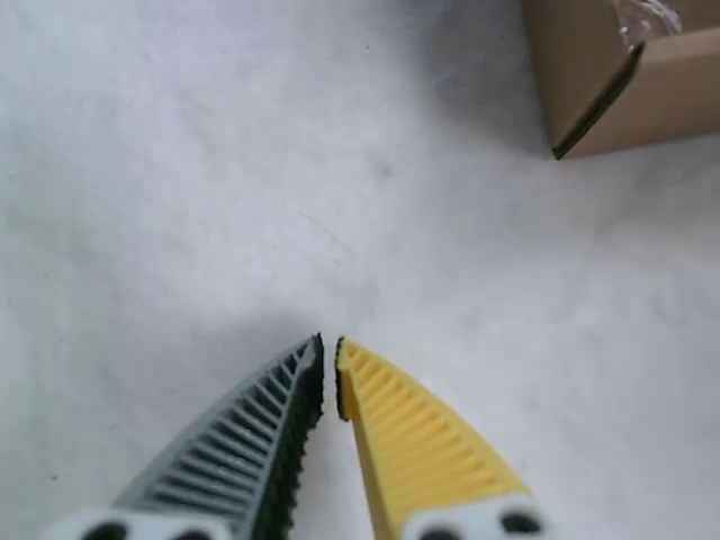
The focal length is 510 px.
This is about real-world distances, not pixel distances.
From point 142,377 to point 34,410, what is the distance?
0.044m

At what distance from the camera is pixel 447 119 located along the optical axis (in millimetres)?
177

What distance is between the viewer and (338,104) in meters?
0.184

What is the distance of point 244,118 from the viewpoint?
0.188 metres

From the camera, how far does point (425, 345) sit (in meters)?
0.167

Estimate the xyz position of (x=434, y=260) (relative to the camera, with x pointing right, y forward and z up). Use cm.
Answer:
(2.6, 17.1, 0.5)

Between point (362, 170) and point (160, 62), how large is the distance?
0.092 meters

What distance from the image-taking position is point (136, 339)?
0.599ft

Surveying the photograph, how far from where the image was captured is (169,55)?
197mm

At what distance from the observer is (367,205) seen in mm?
177

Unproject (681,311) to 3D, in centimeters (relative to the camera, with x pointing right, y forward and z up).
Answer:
(10.1, 16.0, -1.2)

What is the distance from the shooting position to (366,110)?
182 mm

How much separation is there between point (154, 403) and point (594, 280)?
15.4 centimetres

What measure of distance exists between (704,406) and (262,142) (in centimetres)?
16.8

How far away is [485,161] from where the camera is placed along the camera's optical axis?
0.173 m

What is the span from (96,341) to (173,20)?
12.6cm

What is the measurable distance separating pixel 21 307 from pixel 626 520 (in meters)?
0.218

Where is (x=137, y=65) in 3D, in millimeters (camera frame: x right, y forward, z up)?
(-86, 199, 81)
